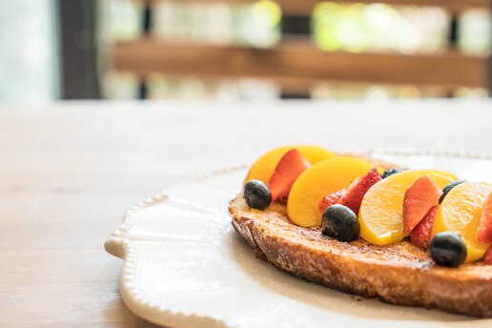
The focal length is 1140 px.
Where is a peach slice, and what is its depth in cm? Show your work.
Location: (392, 205)
Edges: (360, 235), (437, 170)
Apparent size = √((437 - 360)² + (235 - 170)²) = 101 px
Physical size ≈ 4.3 cm
Distance = focal length × physical size / apparent size = 1140 × 4.3 / 101 = 48.5 cm
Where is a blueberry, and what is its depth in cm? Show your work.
Location: (447, 249)
Edges: (430, 241), (464, 257)
Apparent size = √((464 - 430)² + (257 - 241)²) = 38 px
Physical size ≈ 1.5 cm
Distance = focal length × physical size / apparent size = 1140 × 1.5 / 38 = 45.0 cm
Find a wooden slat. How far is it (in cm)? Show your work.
Location: (300, 65)
Edges: (112, 56), (486, 71)
Apparent size = √((486 - 112)² + (71 - 56)²) = 374 px
Physical size ≈ 43.8 cm
Distance = focal length × physical size / apparent size = 1140 × 43.8 / 374 = 133.5 cm
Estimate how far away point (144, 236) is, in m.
0.495
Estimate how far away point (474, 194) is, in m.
0.477
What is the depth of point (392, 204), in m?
0.491
